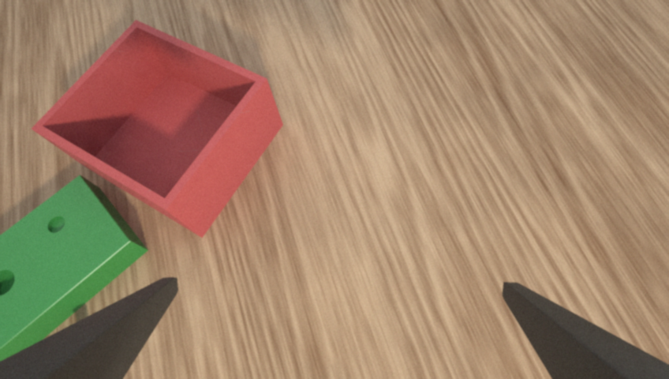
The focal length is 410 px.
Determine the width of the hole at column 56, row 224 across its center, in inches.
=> 0.4
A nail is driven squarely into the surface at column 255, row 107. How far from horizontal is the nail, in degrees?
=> 0
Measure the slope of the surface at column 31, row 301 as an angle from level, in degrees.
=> 0
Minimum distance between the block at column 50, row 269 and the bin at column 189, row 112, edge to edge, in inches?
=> 0.3
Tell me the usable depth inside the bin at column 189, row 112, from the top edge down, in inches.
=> 1.9
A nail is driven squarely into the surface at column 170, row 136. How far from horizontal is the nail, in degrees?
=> 90
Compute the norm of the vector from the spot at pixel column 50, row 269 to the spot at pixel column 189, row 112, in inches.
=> 5.4
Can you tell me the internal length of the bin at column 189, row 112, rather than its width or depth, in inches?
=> 4.0
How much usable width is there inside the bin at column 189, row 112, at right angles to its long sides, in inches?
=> 3.5
